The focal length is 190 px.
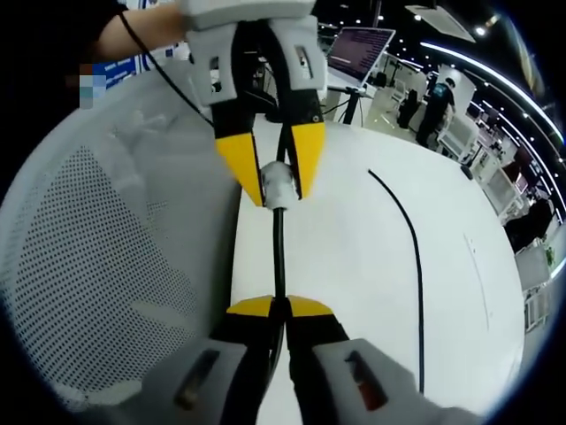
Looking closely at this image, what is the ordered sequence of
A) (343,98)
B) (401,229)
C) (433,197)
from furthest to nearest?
(343,98) → (433,197) → (401,229)

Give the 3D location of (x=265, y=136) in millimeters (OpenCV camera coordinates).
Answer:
(-43, -196, 441)

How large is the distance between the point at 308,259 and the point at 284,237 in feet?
0.156

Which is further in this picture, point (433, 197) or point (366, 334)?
point (433, 197)

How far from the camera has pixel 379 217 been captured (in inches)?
12.50

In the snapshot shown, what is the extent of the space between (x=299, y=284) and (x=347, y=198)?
0.189 m

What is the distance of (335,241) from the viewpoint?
0.275m

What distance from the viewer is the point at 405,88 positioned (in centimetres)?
280.6

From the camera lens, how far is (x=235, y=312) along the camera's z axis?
0.275ft

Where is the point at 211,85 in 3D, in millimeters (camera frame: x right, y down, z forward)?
(-41, -74, 83)

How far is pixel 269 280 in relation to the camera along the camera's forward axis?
227 mm

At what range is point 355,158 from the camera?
0.432 m

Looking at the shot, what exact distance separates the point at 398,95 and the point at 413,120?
0.750 m

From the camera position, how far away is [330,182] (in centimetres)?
35.8

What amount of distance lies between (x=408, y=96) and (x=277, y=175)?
4653 millimetres

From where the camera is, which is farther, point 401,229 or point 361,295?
point 401,229

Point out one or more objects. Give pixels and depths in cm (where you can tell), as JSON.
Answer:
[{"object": "counter", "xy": [354, 266], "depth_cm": 25.0}, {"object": "white cable gland", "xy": [276, 188]}, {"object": "black cable", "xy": [280, 249]}]

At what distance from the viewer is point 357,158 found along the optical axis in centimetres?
43.4
